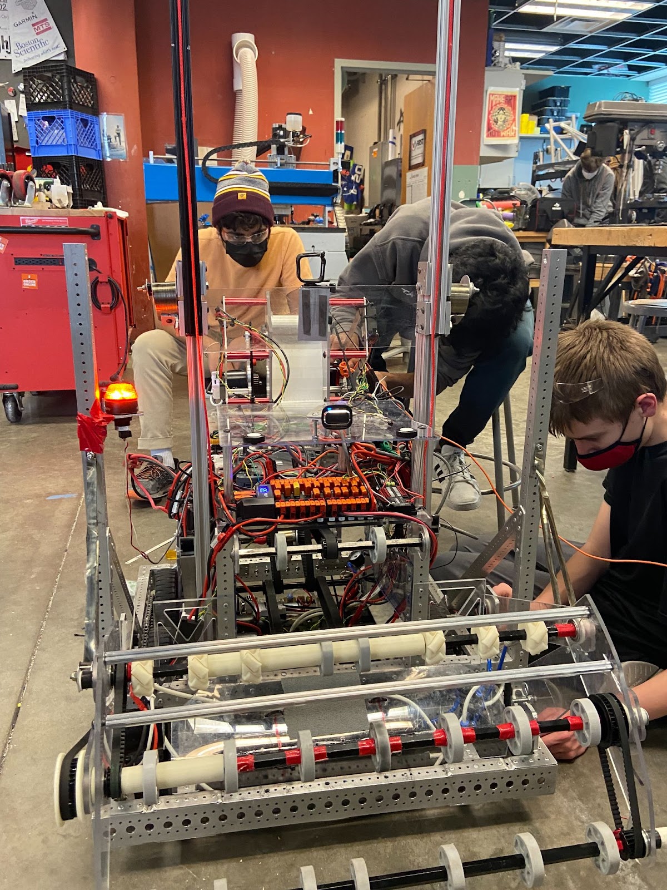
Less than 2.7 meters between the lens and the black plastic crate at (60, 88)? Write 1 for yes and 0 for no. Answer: 0
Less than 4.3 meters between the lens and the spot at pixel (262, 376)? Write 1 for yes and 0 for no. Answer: 1
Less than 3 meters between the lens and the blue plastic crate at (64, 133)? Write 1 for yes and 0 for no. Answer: 0
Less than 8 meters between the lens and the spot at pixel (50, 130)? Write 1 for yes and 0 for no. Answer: 1
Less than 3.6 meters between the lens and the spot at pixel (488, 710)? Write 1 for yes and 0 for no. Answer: 1
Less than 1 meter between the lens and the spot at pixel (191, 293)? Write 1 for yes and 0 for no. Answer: 0
